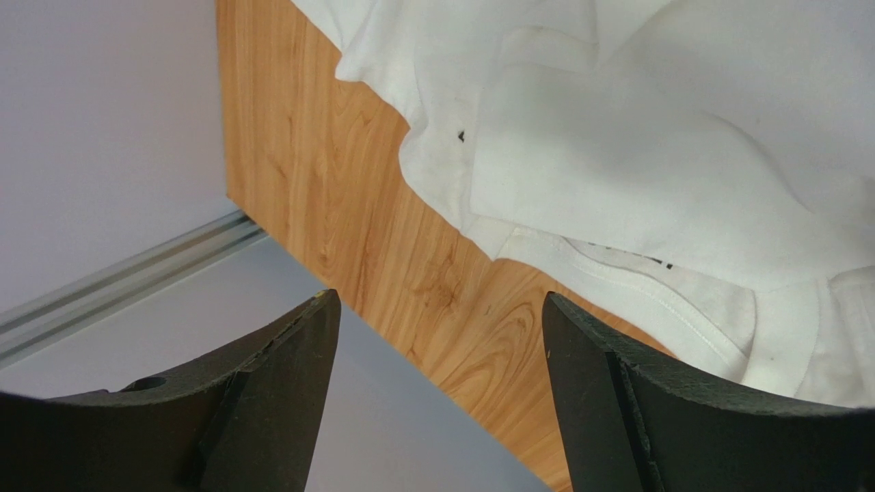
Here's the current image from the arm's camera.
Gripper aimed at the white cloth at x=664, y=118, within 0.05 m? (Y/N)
N
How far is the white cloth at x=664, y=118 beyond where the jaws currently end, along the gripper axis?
roughly 9.0 cm
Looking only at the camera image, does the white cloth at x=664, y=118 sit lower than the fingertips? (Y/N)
N
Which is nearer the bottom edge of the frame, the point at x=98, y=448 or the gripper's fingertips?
the point at x=98, y=448
